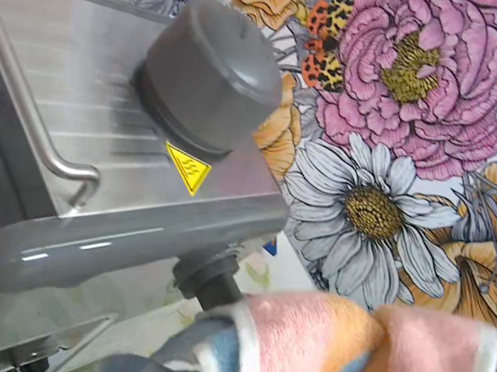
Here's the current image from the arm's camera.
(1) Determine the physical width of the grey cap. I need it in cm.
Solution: 6.9
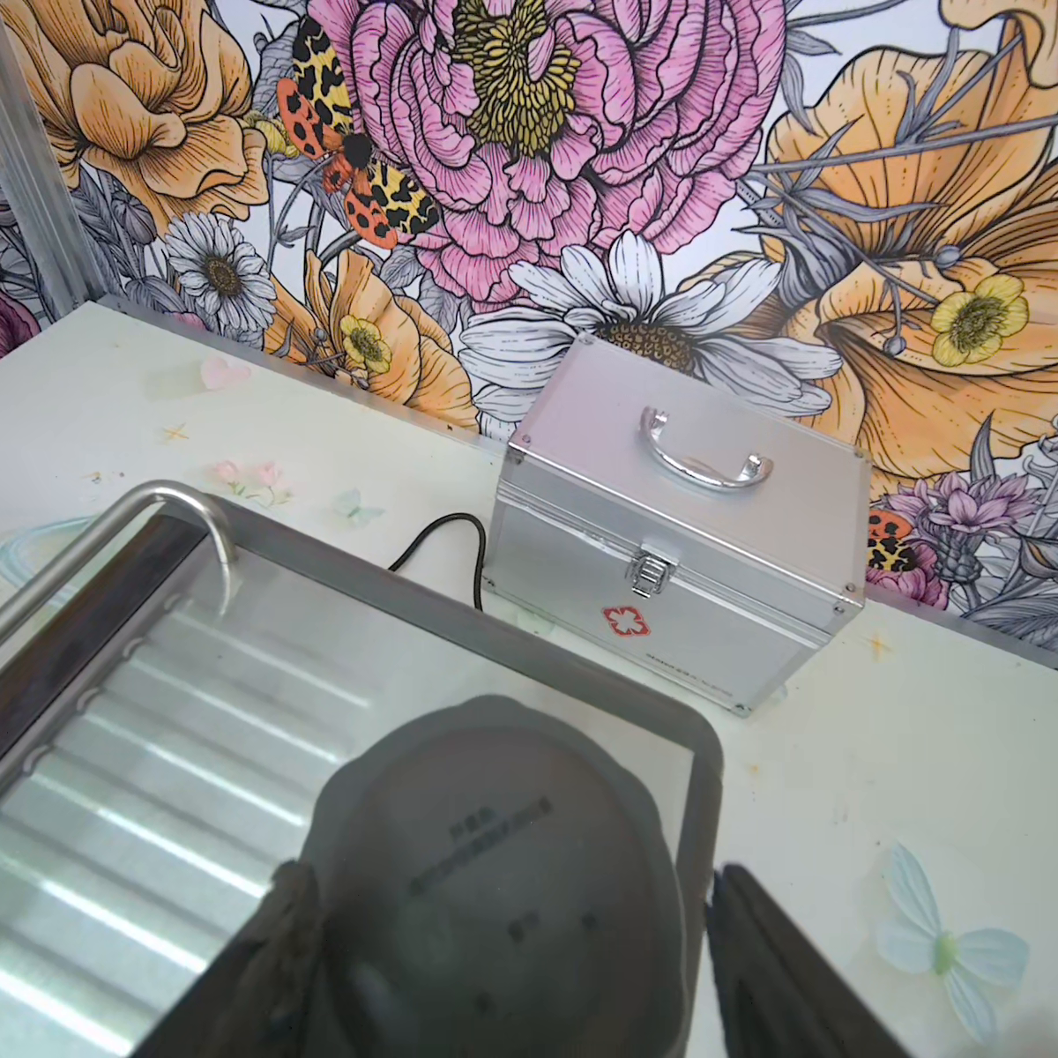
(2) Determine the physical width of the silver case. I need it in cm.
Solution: 25.4
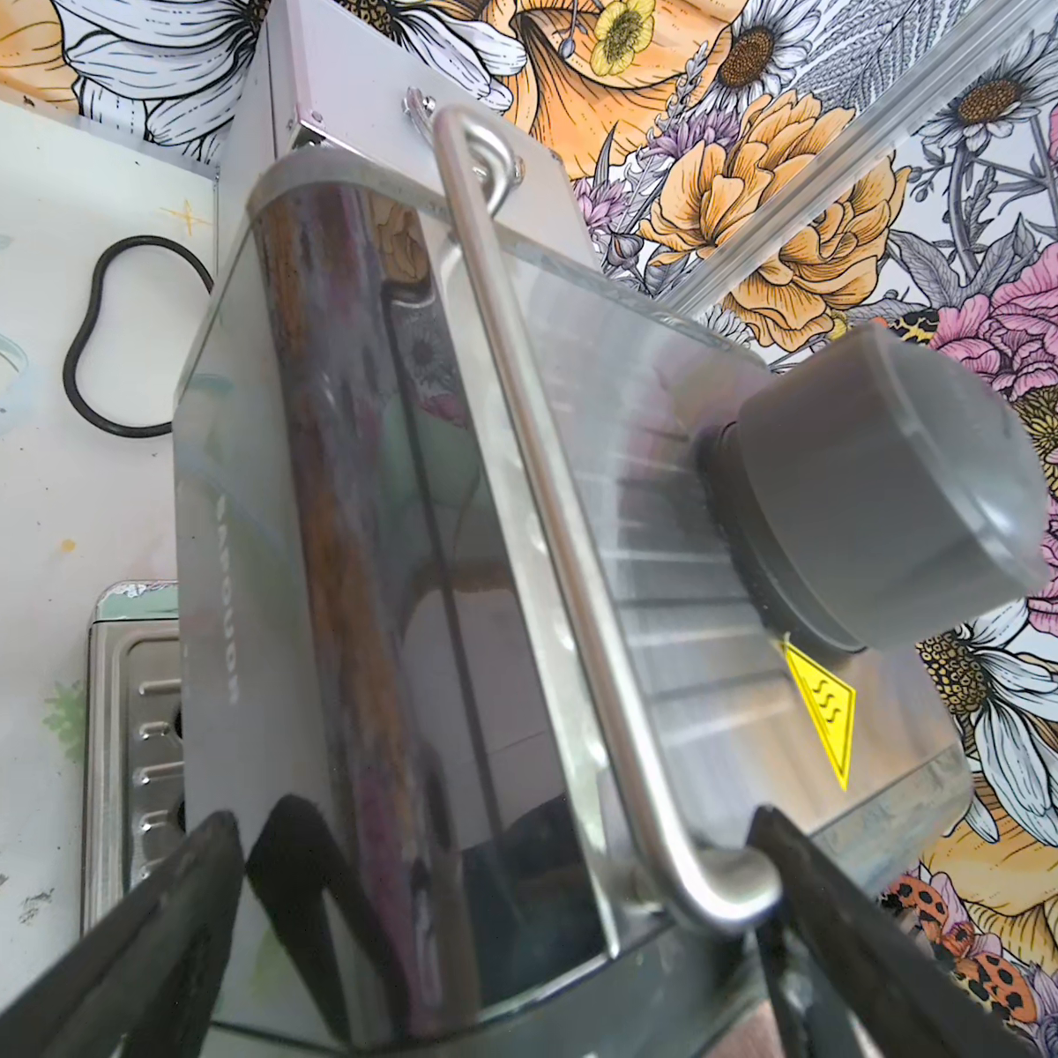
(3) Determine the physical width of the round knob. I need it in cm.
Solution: 7.2
